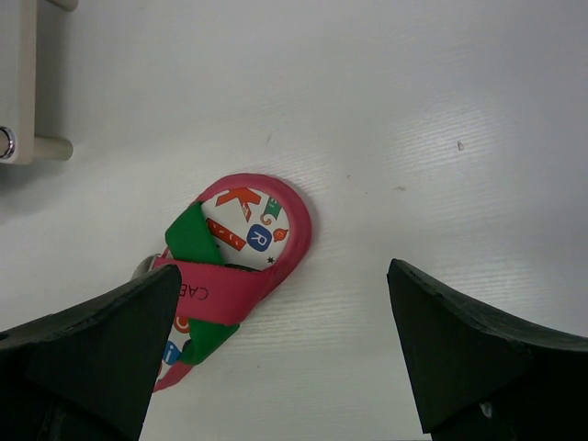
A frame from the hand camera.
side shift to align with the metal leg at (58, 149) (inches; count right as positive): -10
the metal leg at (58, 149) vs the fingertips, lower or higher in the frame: higher
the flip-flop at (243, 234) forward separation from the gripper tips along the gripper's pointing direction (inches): 4
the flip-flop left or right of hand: left
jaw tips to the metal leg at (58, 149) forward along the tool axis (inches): 9
